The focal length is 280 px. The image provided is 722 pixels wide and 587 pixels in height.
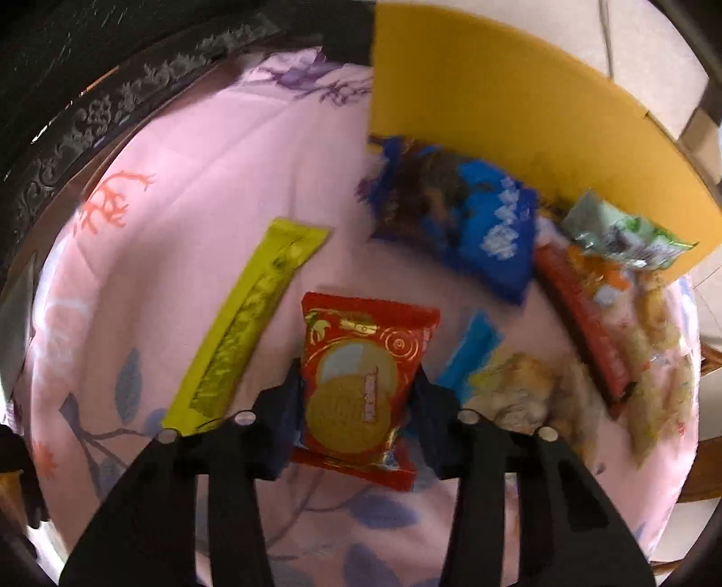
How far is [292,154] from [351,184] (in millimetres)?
60

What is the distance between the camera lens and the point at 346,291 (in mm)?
145

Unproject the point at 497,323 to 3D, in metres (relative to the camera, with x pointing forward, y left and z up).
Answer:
(0.139, -0.077, -0.015)

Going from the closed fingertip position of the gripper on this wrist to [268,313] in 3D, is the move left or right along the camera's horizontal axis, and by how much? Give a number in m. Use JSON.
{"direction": "left", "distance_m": 0.044}

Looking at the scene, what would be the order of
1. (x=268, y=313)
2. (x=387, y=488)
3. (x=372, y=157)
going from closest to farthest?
(x=387, y=488)
(x=268, y=313)
(x=372, y=157)

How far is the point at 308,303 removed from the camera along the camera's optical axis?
0.119 meters

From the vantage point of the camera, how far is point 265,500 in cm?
9.9

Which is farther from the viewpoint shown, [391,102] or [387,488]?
[391,102]

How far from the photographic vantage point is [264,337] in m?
0.134

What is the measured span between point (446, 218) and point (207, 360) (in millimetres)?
133

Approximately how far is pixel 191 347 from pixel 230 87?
0.355m

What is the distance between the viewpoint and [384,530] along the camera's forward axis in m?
0.094

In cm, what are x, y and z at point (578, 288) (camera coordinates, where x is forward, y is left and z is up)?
(13.4, -13.8, 0.5)

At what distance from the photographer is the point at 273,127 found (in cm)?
21.4

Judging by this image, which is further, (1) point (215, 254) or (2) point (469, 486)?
(1) point (215, 254)

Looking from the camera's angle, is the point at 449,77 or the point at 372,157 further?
the point at 372,157

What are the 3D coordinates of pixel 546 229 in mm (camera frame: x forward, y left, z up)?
(169, -142, 50)

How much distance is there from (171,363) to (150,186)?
6.73 inches

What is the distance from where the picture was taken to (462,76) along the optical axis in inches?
4.51

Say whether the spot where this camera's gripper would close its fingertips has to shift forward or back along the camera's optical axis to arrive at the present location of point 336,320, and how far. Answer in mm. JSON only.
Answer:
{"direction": "back", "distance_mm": 19}

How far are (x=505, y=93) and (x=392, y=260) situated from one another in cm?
12.4

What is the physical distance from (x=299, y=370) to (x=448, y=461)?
0.222 ft

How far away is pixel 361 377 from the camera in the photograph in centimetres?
10.2

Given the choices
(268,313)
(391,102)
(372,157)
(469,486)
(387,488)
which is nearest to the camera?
(469,486)

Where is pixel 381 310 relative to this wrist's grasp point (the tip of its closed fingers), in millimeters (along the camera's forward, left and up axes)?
(-15, -8, 31)

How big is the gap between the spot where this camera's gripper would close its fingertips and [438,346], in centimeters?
4.1

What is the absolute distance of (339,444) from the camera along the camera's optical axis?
98mm
